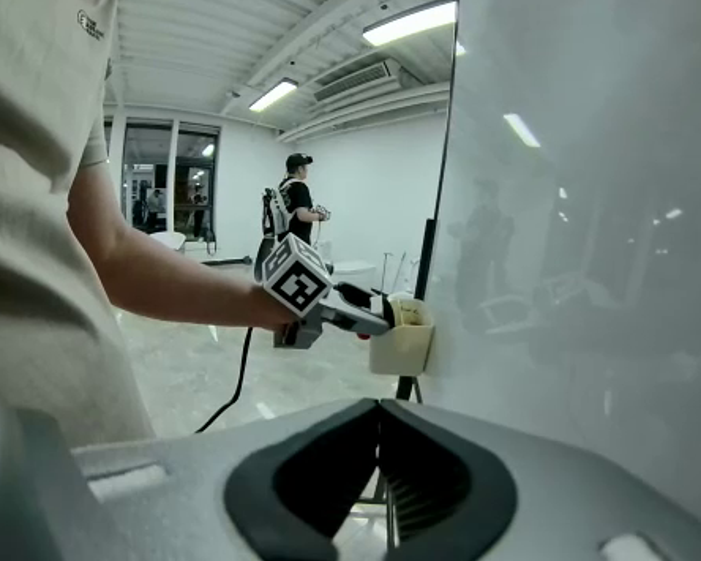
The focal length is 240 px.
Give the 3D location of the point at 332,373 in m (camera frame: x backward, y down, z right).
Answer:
(-1.741, 0.703, -0.146)

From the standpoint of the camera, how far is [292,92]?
9.717 ft

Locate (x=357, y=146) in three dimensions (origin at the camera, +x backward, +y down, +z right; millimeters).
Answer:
(-3421, -2089, 75)

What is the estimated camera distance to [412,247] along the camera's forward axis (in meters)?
2.955

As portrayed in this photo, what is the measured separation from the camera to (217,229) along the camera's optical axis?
13.918 feet

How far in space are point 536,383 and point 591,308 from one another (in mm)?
62

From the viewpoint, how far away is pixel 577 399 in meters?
0.080

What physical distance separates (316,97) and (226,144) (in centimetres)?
215.2

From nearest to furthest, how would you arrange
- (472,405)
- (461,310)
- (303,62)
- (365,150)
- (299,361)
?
(472,405) < (461,310) < (299,361) < (303,62) < (365,150)

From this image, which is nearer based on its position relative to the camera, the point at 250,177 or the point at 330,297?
the point at 330,297

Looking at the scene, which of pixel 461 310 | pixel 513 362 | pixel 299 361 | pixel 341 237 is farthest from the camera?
pixel 341 237

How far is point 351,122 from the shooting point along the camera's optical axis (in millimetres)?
3354

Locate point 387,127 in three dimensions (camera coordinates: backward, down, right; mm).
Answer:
(-2992, -2171, 481)

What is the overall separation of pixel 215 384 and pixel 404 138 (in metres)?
3.348

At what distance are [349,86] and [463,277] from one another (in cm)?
314.9

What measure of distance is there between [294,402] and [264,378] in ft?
1.069

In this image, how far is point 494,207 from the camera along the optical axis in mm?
201

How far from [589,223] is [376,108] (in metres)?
3.302

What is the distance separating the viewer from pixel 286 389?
152.8cm

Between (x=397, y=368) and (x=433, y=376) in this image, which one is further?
(x=397, y=368)

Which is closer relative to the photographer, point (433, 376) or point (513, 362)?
point (513, 362)

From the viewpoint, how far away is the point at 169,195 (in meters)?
3.576

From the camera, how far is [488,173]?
216 mm
